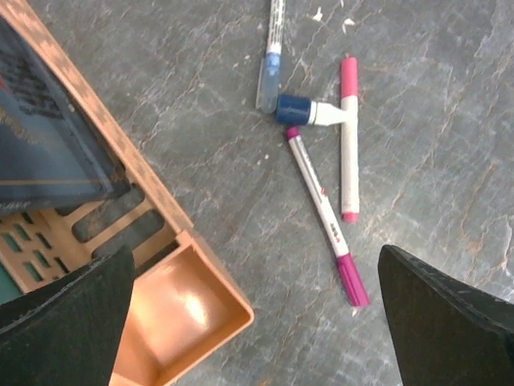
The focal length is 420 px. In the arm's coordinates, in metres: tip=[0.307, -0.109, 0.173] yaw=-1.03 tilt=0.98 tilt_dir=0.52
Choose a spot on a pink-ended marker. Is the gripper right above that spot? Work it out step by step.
Pink-ended marker: pixel (350, 64)
Spot straight below the gripper: (249, 250)
Offset right in the picture: about 0.077 m
Offset up in the picture: about 0.139 m
Picture right, in the arm's axes = (cos(yaw), sin(yaw)) = (cos(-1.03), sin(-1.03)) = (0.515, -0.857)
Picture up, in the arm's axes = (-sin(yaw), cos(yaw)) = (0.857, 0.515)
Move = offset right * picture right + offset up * picture up = 0.077 * (0.515, -0.857) + 0.139 * (0.857, 0.515) = (0.159, 0.006) m
Goal = tip + move = (0.307, -0.109) + (0.159, 0.006) = (0.466, -0.103) m
Length of the move = sqrt(0.159^2 + 0.006^2) = 0.159 m
Lined up (within 0.02 m)? 0.159 >= 0.02, so no
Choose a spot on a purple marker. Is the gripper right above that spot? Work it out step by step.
Purple marker: pixel (350, 277)
Spot straight below the gripper: (249, 250)
Offset right in the picture: about 0.073 m
Offset up in the picture: about -0.020 m
Picture right, in the arm's axes = (cos(yaw), sin(yaw)) = (cos(-1.03), sin(-1.03)) = (0.515, -0.857)
Picture up, in the arm's axes = (-sin(yaw), cos(yaw)) = (0.857, 0.515)
Move = offset right * picture right + offset up * picture up = 0.073 * (0.515, -0.857) + (-0.020) * (0.857, 0.515) = (0.020, -0.073) m
Goal = tip + move = (0.307, -0.109) + (0.020, -0.073) = (0.327, -0.182) m
Length of the move = sqrt(0.020^2 + (-0.073)^2) = 0.076 m
Lined up (within 0.02 m)? 0.076 >= 0.02, so no
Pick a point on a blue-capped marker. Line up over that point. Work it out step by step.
Blue-capped marker: pixel (299, 111)
Spot straight below the gripper: (249, 250)
Offset right in the picture: about 0.035 m
Offset up in the picture: about 0.099 m
Picture right, in the arm's axes = (cos(yaw), sin(yaw)) = (cos(-1.03), sin(-1.03)) = (0.515, -0.857)
Picture up, in the arm's axes = (-sin(yaw), cos(yaw)) = (0.857, 0.515)
Move = offset right * picture right + offset up * picture up = 0.035 * (0.515, -0.857) + 0.099 * (0.857, 0.515) = (0.103, 0.021) m
Goal = tip + move = (0.307, -0.109) + (0.103, 0.021) = (0.410, -0.088) m
Length of the move = sqrt(0.103^2 + 0.021^2) = 0.105 m
Lined up to begin with (within 0.02 m)? 0.105 >= 0.02, so no
